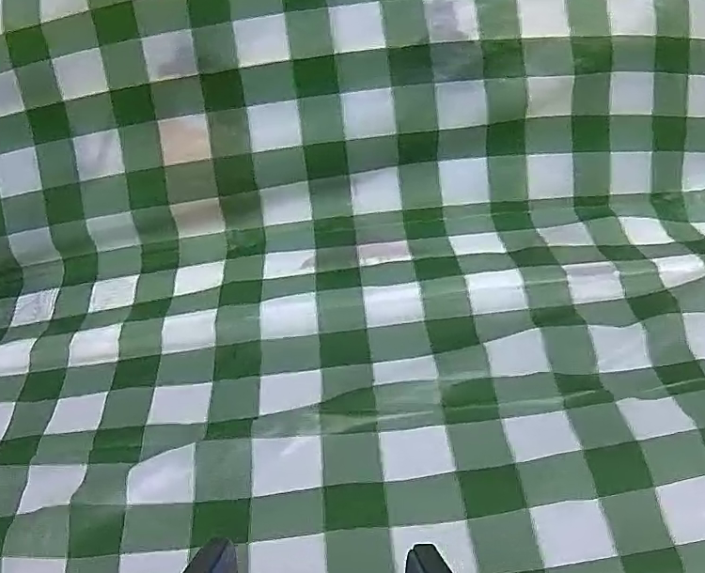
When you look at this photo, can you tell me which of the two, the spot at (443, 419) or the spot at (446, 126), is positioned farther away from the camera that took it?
The spot at (446, 126)
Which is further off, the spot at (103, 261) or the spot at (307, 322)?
The spot at (103, 261)
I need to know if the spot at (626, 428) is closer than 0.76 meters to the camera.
Yes
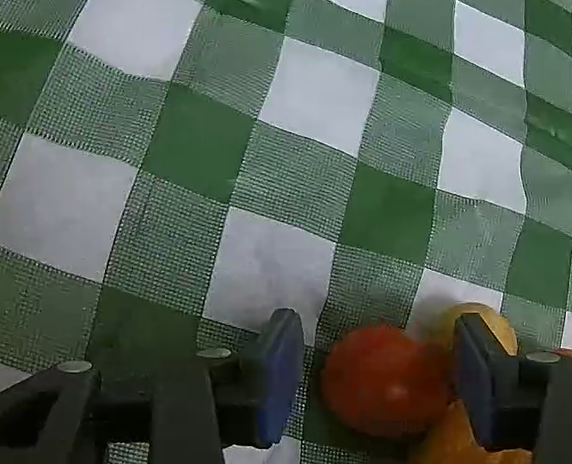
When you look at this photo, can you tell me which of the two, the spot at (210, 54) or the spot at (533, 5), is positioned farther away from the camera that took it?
The spot at (533, 5)
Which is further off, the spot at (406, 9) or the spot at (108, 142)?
The spot at (406, 9)
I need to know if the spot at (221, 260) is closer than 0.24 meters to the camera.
Yes
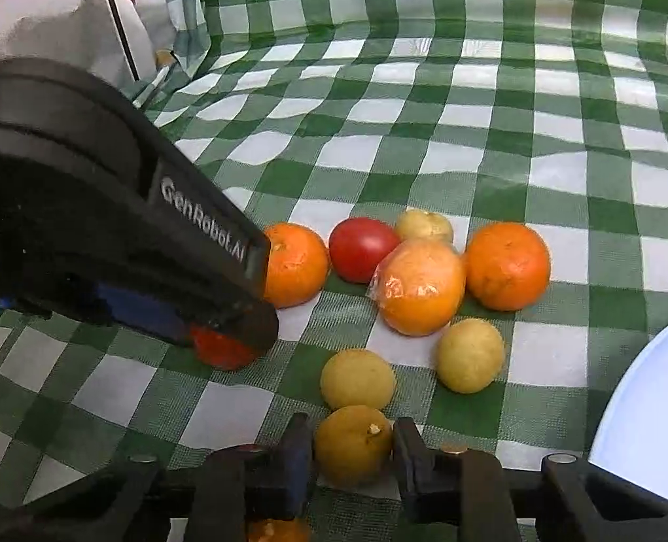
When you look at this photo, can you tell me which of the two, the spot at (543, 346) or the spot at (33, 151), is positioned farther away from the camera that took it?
The spot at (543, 346)
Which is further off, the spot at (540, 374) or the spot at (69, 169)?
The spot at (540, 374)
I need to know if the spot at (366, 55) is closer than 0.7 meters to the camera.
Yes
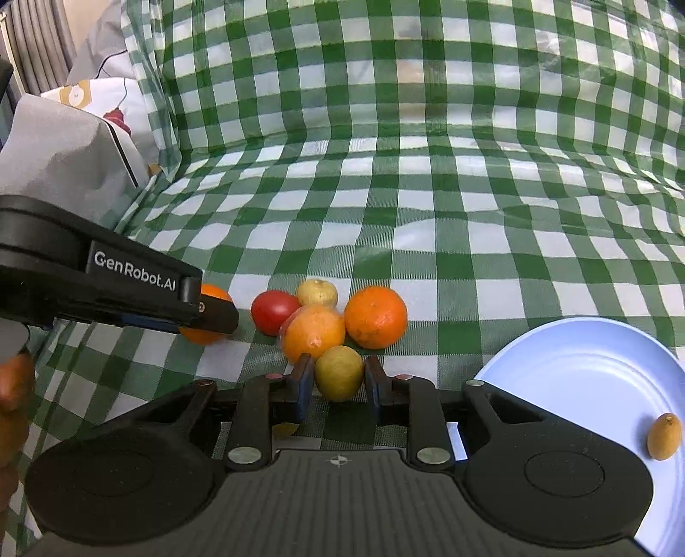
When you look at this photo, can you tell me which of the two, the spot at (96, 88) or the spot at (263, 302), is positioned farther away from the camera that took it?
The spot at (96, 88)
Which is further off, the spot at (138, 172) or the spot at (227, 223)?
The spot at (138, 172)
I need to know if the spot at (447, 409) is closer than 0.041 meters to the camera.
No
